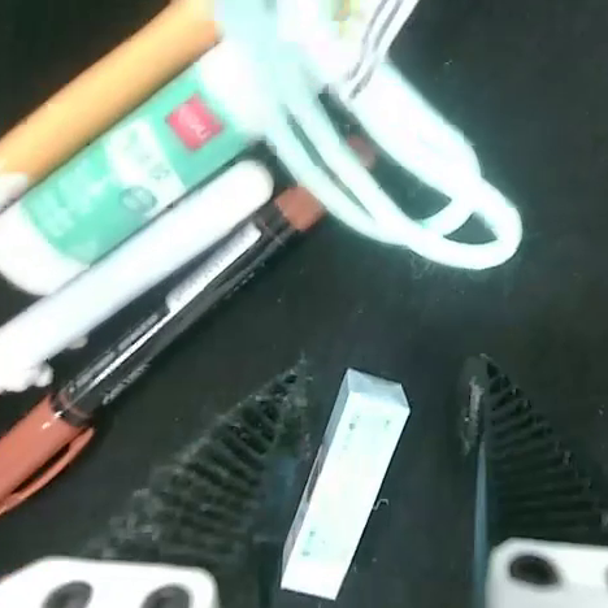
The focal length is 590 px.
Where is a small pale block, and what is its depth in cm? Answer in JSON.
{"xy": [346, 481], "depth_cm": 15.0}
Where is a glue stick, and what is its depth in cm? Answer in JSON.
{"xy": [108, 182], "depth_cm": 12.5}
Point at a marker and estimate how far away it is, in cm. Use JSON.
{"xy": [121, 279], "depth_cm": 13.6}
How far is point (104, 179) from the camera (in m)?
0.12
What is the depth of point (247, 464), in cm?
10.3
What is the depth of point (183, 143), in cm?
12.5
